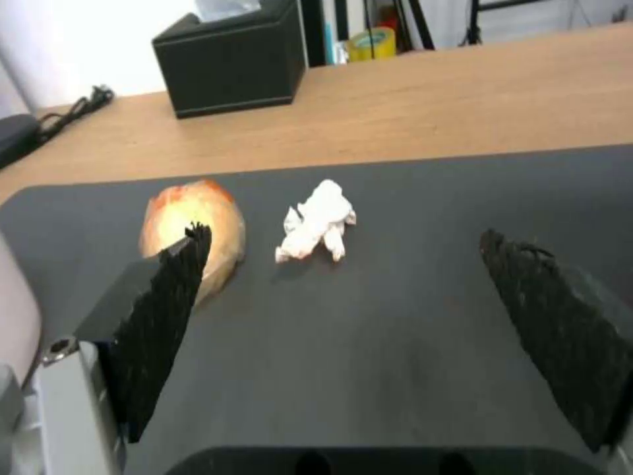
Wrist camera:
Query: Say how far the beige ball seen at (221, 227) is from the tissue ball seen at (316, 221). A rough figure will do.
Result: 76 millimeters.
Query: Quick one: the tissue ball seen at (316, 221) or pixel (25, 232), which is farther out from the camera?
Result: Pixel (25, 232).
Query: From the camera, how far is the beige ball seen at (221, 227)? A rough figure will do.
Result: 256 millimeters.
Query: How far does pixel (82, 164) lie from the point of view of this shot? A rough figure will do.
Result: 472 millimeters.
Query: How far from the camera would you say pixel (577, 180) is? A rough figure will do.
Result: 288 millimeters.
